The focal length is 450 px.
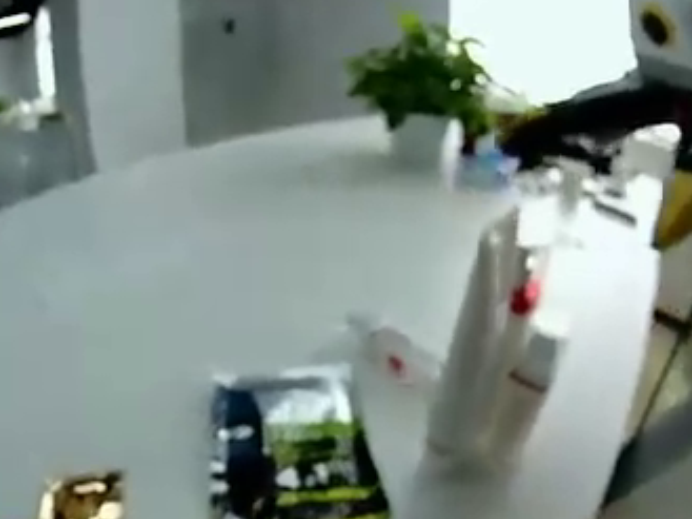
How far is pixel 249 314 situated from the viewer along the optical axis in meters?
0.450

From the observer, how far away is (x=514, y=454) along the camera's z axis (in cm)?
28.6

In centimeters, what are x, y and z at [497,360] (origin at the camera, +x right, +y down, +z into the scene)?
(8.9, 5.5, 24.4)

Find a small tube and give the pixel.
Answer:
(388, 347)

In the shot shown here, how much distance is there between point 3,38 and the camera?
11.597 ft

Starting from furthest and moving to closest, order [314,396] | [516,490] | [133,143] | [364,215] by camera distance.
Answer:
[133,143] > [364,215] > [314,396] > [516,490]

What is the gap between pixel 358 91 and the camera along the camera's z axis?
1.033 m

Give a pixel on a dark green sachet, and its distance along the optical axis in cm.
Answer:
[303,452], 29.1 cm

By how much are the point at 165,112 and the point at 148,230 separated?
2.413m

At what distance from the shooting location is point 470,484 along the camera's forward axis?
0.900 feet

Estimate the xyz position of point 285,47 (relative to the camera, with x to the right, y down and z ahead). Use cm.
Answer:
(-35.6, -140.5, 267.4)

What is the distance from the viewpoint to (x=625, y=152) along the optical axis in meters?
1.355

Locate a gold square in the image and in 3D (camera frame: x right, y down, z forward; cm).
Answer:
(85, 507), at (-17.7, 16.2, 23.0)

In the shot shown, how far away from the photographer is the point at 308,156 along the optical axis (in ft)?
3.535

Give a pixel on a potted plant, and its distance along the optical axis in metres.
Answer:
[428, 76], 0.941 metres

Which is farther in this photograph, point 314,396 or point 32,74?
point 32,74

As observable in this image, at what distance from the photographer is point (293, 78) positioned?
2.763m

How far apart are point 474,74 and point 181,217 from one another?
2.327 ft

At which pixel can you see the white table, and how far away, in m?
(70,314), 0.440 m

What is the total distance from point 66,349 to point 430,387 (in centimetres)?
35.6

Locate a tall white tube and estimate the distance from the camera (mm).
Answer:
[478, 330], 217 mm

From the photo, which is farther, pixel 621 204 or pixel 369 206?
pixel 621 204

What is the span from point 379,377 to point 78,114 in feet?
8.716
